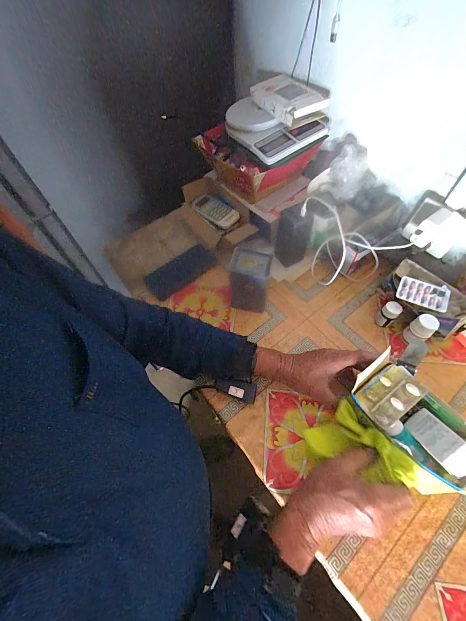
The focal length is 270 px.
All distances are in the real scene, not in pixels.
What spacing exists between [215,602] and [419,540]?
287mm

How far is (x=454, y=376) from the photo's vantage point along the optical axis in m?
0.48

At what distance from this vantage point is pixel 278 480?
0.41m

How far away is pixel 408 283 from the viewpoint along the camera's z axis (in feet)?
1.67

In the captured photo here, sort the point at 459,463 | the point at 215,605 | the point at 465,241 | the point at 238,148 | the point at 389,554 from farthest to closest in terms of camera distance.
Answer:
1. the point at 238,148
2. the point at 465,241
3. the point at 389,554
4. the point at 459,463
5. the point at 215,605

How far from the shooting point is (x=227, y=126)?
1.979 ft

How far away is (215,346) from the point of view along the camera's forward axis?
0.44 m

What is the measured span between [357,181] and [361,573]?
0.65m

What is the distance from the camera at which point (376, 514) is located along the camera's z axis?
308mm

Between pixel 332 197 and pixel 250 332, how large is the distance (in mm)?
333

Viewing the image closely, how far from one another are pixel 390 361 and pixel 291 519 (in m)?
0.26

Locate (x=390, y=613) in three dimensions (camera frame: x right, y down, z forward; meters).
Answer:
(0.197, 0.379, 0.332)

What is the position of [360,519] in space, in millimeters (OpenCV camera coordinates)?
(149, 244, 310)

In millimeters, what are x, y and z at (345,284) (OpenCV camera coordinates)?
(251, -58, 593)

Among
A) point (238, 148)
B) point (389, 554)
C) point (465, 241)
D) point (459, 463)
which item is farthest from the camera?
point (238, 148)

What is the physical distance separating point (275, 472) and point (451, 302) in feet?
1.42

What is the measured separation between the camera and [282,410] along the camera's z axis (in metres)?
0.46

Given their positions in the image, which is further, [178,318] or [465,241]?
[465,241]

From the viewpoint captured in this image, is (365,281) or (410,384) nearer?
(410,384)

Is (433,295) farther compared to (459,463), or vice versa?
(433,295)

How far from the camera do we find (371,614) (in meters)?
0.33

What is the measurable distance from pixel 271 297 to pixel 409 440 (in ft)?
1.12

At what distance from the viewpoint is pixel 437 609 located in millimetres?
329
